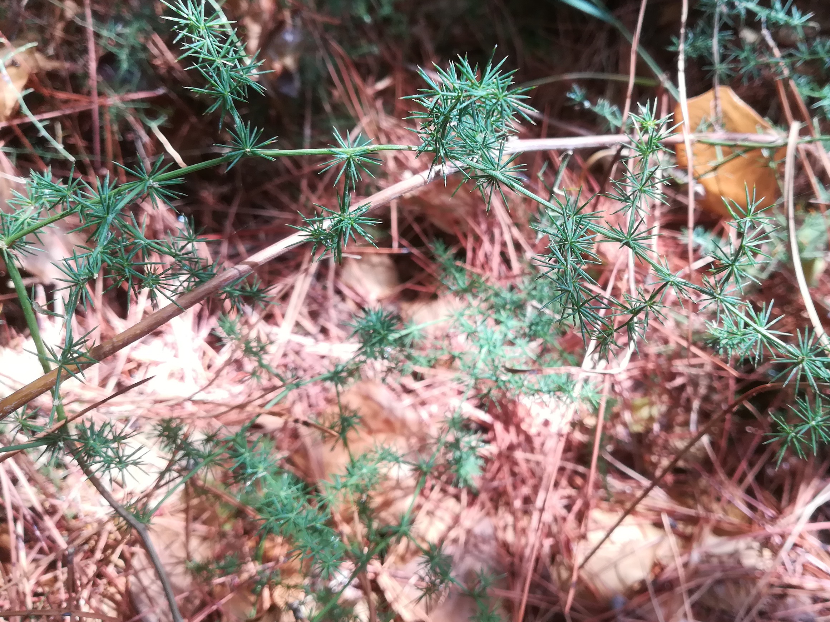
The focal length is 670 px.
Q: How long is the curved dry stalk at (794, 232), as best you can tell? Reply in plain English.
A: It's about 6 cm long.
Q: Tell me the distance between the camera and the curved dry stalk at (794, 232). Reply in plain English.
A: Somewhere near 17 cm.
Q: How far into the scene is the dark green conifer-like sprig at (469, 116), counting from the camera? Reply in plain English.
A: Depth: 14 cm.
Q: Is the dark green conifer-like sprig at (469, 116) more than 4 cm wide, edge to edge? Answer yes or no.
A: No.
